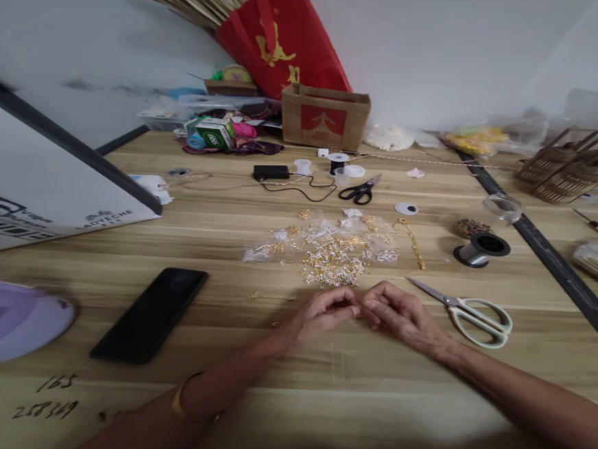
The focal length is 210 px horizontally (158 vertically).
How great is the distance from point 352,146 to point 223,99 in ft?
1.679

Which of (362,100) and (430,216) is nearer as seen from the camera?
(430,216)

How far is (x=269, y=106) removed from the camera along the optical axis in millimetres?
795

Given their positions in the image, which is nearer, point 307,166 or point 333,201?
point 333,201

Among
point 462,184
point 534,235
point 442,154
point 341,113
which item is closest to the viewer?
point 534,235

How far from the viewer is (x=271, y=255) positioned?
419mm

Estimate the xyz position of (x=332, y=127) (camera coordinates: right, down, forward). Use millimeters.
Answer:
(107, -398, 670)

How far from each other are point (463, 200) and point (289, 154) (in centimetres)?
55.3

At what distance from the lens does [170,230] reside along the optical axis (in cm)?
50.0

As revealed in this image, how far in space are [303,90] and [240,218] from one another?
1.997 feet

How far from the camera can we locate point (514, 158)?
660 mm

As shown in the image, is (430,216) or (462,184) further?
(462,184)

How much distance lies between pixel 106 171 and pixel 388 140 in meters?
0.778

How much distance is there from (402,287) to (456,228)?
0.767ft

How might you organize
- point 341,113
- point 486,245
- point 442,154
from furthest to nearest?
point 442,154 > point 341,113 > point 486,245

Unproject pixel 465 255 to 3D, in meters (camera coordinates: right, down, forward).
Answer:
(0.327, 0.080, 0.366)

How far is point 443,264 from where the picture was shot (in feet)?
1.201

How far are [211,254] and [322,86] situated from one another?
2.429 feet

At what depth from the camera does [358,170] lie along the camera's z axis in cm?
62.3

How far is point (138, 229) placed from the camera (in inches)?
20.05

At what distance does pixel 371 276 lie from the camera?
14.23 inches

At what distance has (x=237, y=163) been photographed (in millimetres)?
698

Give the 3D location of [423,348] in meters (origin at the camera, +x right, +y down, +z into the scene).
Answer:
(0.140, 0.186, 0.211)
